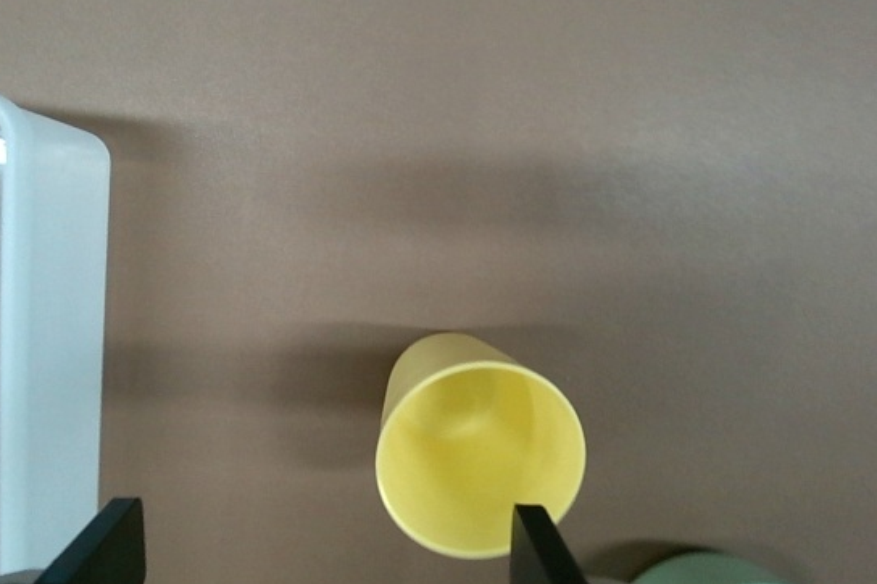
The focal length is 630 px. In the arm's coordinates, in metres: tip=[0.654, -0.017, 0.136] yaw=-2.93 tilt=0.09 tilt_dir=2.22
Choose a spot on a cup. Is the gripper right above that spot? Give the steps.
Cup: pixel (482, 439)
Spot straight below the gripper: (335, 381)
Error right in the picture ~ 0.070 m
Error up in the picture ~ -0.028 m
Picture right, in the arm's axes = (cos(yaw), sin(yaw)) = (cos(-2.93), sin(-2.93)) = (-0.978, -0.210)
Picture up, in the arm's axes = (-sin(yaw), cos(yaw)) = (0.210, -0.978)
Move = error right * picture right + error up * picture up = 0.070 * (-0.978, -0.210) + (-0.028) * (0.210, -0.978) = (-0.074, 0.013) m
Target = tip + move = (0.654, -0.017) + (-0.074, 0.013) = (0.580, -0.004) m
Distance to move = sqrt((-0.074)**2 + 0.013**2) = 0.075 m
Lined up (within 0.02 m)? 0.075 >= 0.02, so no
